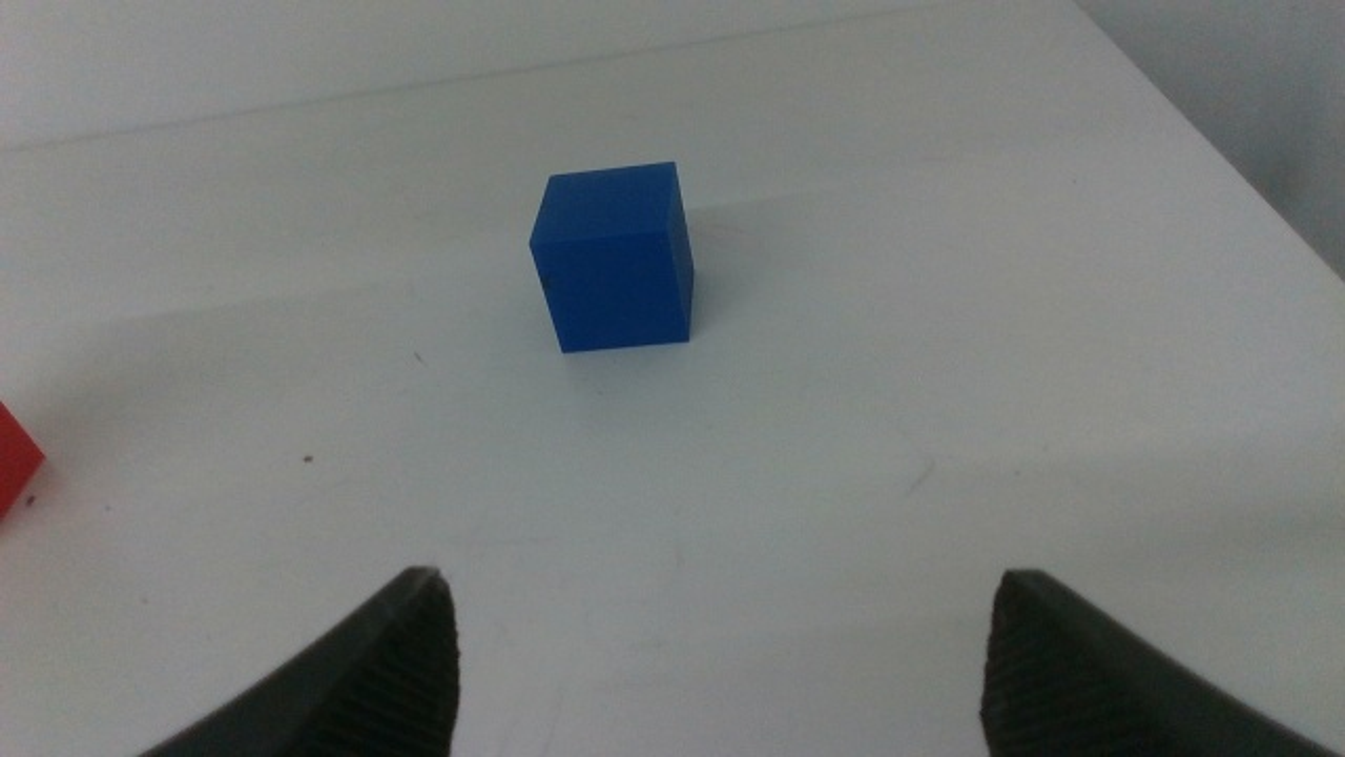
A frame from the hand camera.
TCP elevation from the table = 4.5 in.
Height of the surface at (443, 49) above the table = 0.8 in.
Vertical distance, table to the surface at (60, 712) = 0.0 in.
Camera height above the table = 8.4 in.
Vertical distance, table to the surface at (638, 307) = 0.7 in.
